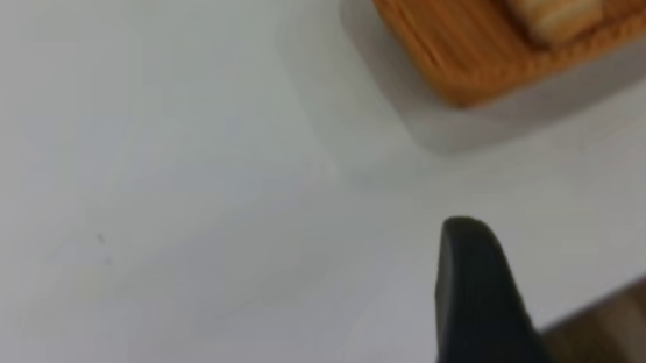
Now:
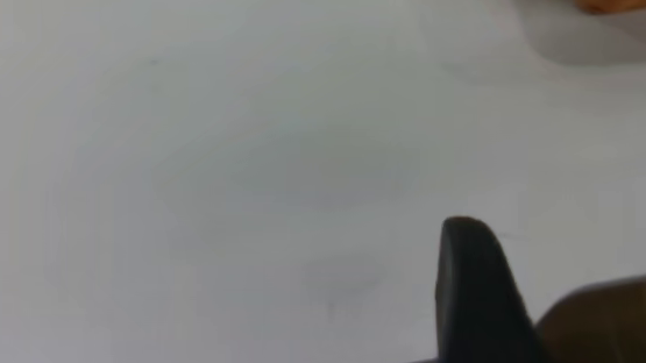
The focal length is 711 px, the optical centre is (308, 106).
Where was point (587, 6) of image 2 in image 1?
[454, 106]
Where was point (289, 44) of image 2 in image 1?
[215, 190]
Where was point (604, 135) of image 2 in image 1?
[495, 211]
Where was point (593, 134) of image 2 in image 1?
[486, 212]
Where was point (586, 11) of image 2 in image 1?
[455, 109]
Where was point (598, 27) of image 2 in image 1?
[468, 120]
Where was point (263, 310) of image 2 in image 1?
out of view
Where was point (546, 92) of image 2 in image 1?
[440, 184]
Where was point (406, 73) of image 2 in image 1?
[322, 194]
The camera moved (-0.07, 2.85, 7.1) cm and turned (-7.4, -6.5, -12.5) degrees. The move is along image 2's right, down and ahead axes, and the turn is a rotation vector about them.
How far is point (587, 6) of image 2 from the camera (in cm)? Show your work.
In image 1: (454, 106)
Lens distortion: small
Without the rotation = (454, 106) rotated by (7.4, 6.5, 12.5) degrees = (548, 55)
Parallax in y = 55 - 6 = 49 px
Pixels from centre = 55 - 106 = -51 px
Depth = (focal length · move down - pixels from centre · move ahead) / parallax = (711 · 2.85 - (-51) · 7.1) / 49 = (2026.35 - (-362.1)) / 49 = 2388.45 / 49 = 48.7 cm
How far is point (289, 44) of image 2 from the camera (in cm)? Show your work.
In image 1: (215, 190)
Lens distortion: small
Without the rotation = (215, 190) rotated by (7.4, 6.5, 12.5) degrees = (290, 85)
Parallax in y = 85 - 44 = 41 px
Pixels from centre = 85 - 106 = -21 px
Depth = (focal length · move down - pixels from centre · move ahead) / parallax = (711 · 2.85 - (-21) · 7.1) / 41 = (2026.35 - (-149.1)) / 41 = 2175.45 / 41 = 53.1 cm
